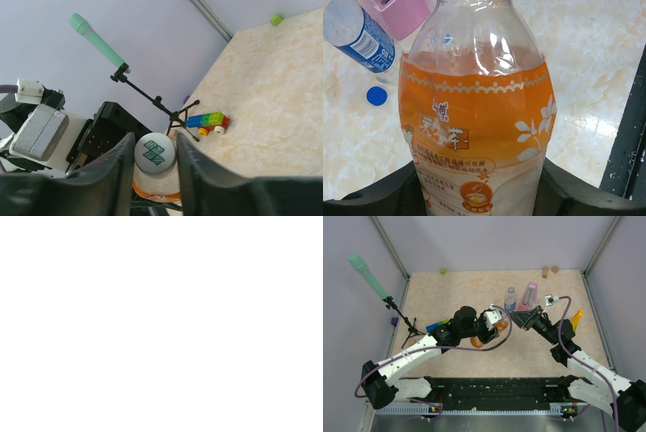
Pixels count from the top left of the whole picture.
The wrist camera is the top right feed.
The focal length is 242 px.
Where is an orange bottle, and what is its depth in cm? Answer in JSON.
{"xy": [478, 113], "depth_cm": 7.1}
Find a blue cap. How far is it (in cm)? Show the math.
Pixel: (377, 95)
Edges: (370, 88), (384, 103)
Apparent span = √((384 - 370)² + (103 - 88)²) = 21 px
Actual span ≈ 3.1 cm
Depth = focal length × actual span / apparent span = 242 × 3.1 / 21 = 35.7 cm
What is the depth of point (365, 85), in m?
0.402
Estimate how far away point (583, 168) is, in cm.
33.9
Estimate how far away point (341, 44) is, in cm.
25.6
